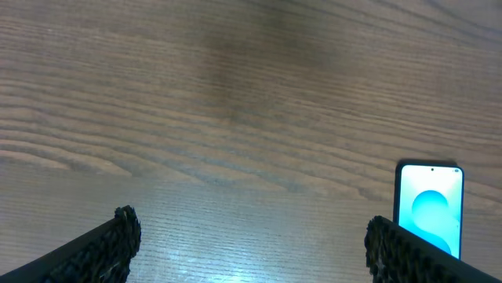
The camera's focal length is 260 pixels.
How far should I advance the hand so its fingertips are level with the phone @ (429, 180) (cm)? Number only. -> 15.9
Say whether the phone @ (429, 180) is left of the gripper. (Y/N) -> N.
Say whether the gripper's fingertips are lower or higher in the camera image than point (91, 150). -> Lower.
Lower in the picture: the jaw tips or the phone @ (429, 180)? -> The jaw tips.
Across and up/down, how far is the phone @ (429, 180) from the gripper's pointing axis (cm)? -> right by 19.3 / down by 8.7
